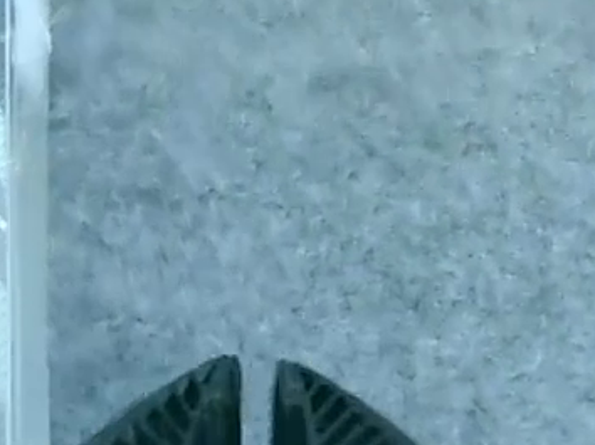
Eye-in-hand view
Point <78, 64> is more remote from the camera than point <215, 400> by 77 millimeters.
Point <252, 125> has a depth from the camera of 190 millimeters.
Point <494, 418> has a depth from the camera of 167 millimeters.
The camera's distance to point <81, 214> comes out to 175 millimeters.
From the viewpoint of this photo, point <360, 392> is 166 millimeters away.
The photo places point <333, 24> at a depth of 205 millimeters.
